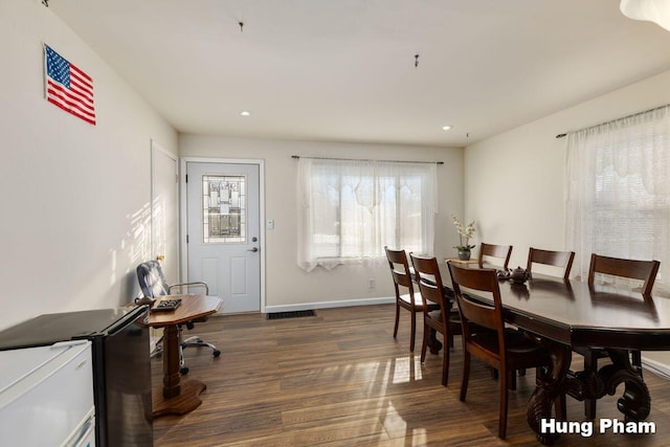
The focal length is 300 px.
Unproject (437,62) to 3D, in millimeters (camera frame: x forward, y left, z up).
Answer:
(2186, -747, 1179)

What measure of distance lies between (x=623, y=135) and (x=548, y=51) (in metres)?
1.30

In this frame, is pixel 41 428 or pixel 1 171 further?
pixel 1 171

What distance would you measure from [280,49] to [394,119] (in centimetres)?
177

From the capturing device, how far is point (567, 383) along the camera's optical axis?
170 centimetres

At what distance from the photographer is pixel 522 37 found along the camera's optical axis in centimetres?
188

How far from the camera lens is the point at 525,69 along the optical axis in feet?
7.56

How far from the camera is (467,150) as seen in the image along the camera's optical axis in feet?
15.6

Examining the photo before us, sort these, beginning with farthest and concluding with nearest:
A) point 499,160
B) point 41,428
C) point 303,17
point 499,160 > point 303,17 > point 41,428

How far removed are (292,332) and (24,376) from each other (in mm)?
2657

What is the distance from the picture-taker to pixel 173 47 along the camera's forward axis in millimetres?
1965

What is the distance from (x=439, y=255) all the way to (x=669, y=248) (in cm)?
263

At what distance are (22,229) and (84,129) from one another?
0.79 meters

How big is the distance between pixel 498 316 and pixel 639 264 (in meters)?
1.15

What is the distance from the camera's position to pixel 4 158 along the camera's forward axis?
1.30 meters

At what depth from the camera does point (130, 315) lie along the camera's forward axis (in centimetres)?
142

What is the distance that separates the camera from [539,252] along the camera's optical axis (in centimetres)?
272

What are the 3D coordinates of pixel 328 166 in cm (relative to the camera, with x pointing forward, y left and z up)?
(426, 10, 81)

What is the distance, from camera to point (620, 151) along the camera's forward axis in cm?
267

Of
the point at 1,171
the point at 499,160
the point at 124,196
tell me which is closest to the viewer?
the point at 1,171

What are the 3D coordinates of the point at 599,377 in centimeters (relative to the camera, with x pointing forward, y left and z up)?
(174, -154, -89)

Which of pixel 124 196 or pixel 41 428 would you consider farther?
pixel 124 196
